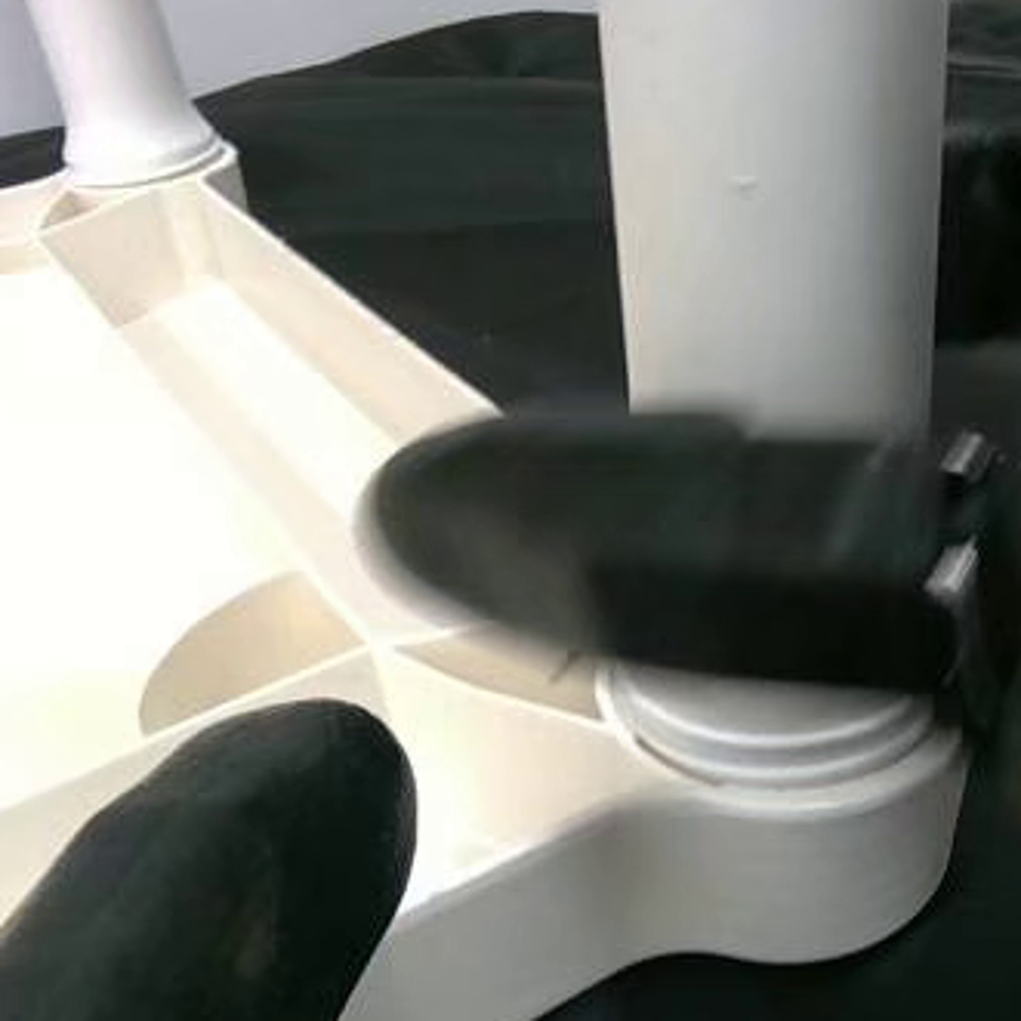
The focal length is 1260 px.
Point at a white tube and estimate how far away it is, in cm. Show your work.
Position in the image: (134, 131)
Edges: (52, 62), (168, 31)
Size in the image = sqrt((168 - 52)^2 + (62 - 31)^2) = 120 px
True size: about 3.4 cm
Depth = focal length * true size / size in the image = 1260 * 3.4 / 120 = 35.7 cm
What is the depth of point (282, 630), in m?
0.207
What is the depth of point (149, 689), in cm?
18.9
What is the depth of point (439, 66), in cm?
57.1
